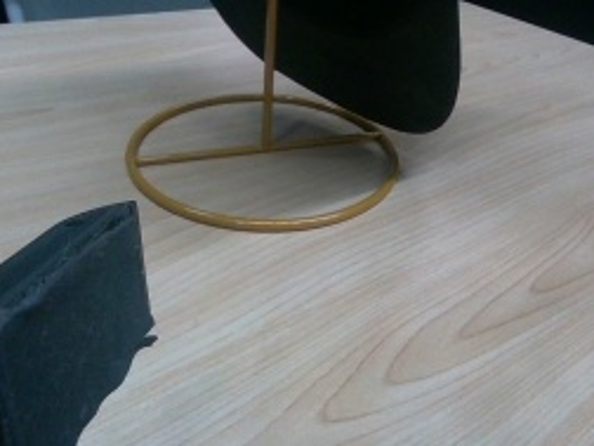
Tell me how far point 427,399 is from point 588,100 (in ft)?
1.197

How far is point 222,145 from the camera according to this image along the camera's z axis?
31.9 cm

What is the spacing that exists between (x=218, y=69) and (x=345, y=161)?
174 millimetres

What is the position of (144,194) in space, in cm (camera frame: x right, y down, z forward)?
(-7.8, -1.5, 27.1)

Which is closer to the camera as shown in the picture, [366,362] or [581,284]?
[366,362]

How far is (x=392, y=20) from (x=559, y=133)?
0.207 meters

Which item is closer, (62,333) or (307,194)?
(62,333)

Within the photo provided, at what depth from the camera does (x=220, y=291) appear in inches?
8.57

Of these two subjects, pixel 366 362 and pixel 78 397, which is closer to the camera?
pixel 78 397

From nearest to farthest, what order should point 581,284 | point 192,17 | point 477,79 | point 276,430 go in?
point 276,430 < point 581,284 < point 477,79 < point 192,17

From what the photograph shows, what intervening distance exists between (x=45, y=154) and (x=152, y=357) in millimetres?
167

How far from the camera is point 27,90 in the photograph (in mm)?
368

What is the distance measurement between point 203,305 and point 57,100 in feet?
0.741

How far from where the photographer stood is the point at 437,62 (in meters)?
0.239

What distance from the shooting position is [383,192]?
0.915ft

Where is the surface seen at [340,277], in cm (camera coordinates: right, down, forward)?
(2.0, 2.4, 22.7)

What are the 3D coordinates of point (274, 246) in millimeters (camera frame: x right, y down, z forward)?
(-10, 11, 243)

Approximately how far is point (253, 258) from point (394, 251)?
2.64 inches

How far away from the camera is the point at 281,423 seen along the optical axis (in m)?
0.170

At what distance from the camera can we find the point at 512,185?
0.299 metres

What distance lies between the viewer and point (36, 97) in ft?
1.179

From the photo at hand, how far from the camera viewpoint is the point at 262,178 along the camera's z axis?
0.289 meters

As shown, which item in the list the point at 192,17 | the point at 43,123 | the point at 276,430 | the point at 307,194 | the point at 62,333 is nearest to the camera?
the point at 62,333
